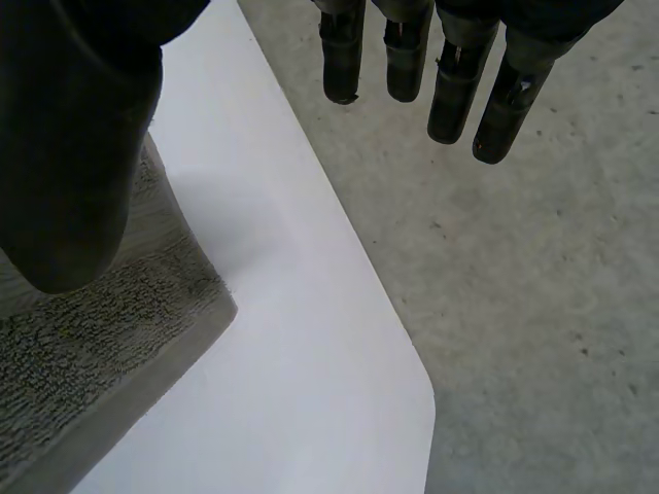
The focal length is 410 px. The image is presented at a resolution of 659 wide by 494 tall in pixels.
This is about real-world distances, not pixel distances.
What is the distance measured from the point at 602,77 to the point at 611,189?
12.5 cm

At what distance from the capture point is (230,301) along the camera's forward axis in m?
0.303

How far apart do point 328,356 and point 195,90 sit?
0.281 meters

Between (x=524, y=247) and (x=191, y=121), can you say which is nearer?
(x=191, y=121)

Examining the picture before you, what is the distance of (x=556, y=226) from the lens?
0.496m

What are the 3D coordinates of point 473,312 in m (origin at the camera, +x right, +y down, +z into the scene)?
(0.205, 0.096, 0.563)

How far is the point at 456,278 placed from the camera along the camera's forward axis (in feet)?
1.828

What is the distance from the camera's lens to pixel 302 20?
52.8cm

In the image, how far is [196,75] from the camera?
386mm

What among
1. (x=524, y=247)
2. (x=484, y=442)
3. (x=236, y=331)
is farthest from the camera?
(x=484, y=442)

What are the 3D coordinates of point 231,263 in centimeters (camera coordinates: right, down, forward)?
(-7.5, 1.6, 32.2)

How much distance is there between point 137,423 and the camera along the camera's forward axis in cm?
20.4

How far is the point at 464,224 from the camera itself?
53.3cm

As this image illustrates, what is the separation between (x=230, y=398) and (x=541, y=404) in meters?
0.490

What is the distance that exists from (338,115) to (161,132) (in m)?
0.290

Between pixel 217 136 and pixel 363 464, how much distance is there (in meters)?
0.331

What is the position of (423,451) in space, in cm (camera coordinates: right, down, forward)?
(12.0, 25.5, 49.4)

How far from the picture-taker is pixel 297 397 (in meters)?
0.325

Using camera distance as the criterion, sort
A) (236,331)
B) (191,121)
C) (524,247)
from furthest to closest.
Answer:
(524,247)
(191,121)
(236,331)

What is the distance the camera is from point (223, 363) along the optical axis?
27.2cm

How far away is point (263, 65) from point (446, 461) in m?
0.660

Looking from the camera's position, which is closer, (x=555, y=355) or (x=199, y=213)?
(x=199, y=213)

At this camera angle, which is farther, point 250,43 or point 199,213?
point 250,43
